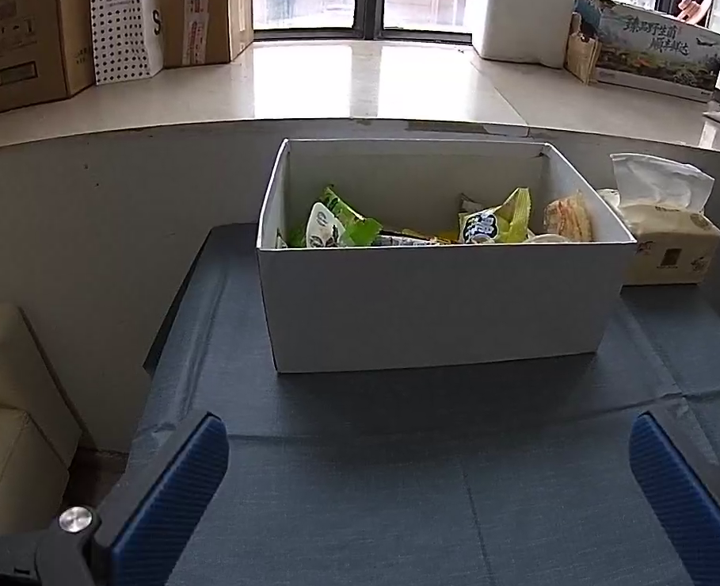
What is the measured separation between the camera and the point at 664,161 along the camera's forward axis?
17.34 inches

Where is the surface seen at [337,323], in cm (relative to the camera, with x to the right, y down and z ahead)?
(-1.7, 2.3, 36.4)

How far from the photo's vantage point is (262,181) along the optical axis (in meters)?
0.551

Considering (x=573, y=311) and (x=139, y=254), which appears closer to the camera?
(x=573, y=311)

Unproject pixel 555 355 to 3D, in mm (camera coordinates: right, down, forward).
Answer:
(172, 57, 406)

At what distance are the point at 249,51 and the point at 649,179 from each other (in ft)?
2.441

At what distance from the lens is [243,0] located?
78.1 cm

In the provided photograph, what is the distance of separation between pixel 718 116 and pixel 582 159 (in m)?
0.398

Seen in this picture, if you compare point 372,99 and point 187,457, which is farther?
point 372,99

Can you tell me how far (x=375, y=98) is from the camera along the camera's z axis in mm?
572

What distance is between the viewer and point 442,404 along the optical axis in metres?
0.369

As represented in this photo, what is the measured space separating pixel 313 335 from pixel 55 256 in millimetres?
481

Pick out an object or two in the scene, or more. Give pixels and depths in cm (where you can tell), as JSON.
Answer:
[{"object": "blue bench", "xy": [443, 555], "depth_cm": 27.2}, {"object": "snacks", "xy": [411, 242]}, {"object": "white box", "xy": [443, 302], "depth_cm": 35.9}]

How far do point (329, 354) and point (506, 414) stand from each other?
0.147 m

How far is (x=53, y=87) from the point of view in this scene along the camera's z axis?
0.630 metres

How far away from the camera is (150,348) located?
2.340ft

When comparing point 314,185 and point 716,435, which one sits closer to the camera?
point 716,435

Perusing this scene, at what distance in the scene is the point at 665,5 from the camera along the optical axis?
2.732 feet
